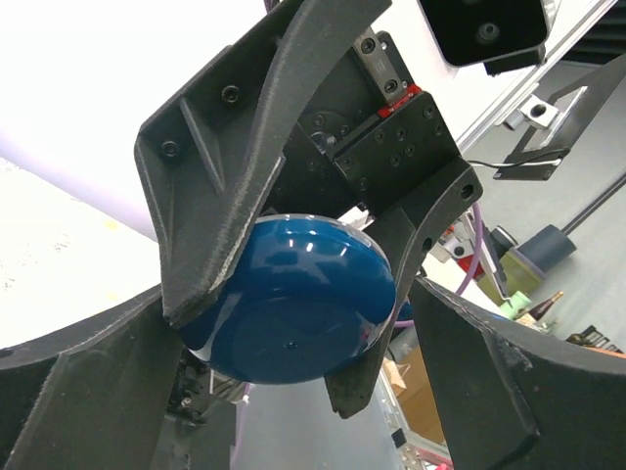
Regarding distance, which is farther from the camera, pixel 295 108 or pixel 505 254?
pixel 505 254

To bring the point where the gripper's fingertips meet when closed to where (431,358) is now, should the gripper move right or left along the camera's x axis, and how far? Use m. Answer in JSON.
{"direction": "right", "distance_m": 0.043}

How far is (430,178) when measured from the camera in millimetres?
182

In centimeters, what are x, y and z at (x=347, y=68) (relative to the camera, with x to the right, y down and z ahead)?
(1.8, -7.2, 16.1)

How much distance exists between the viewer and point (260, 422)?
55.2cm

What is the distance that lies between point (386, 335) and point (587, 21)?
2.688ft

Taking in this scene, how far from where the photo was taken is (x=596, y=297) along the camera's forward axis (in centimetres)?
237.8

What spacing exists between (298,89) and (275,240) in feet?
0.16

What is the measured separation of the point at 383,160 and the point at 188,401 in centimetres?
43.4

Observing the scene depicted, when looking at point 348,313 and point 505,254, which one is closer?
point 348,313

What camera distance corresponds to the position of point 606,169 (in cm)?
274.8

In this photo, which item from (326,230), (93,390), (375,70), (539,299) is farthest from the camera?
(539,299)

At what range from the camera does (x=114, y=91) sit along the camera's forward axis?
2.049 ft

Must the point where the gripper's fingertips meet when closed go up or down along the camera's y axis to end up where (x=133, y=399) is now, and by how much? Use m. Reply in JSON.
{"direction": "down", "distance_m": 0.024}

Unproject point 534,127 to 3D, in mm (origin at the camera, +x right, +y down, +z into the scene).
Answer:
(497, -240, 824)

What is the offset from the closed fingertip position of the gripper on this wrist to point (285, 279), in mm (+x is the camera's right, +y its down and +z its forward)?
(-4, -7, -47)

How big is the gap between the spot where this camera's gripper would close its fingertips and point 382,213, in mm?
62

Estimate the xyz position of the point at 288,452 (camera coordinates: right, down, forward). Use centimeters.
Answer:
(-2.5, 30.4, 54.1)

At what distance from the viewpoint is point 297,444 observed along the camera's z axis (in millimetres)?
569

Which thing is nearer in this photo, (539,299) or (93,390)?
(93,390)

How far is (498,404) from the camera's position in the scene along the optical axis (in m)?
0.08

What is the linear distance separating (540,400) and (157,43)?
0.69 meters

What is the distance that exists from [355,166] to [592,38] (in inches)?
153.19

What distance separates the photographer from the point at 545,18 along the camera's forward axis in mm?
140

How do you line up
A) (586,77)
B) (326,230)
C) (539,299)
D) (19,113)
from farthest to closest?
(539,299)
(586,77)
(19,113)
(326,230)

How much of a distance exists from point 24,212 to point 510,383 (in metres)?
0.65

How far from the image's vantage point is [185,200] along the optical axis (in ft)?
0.39
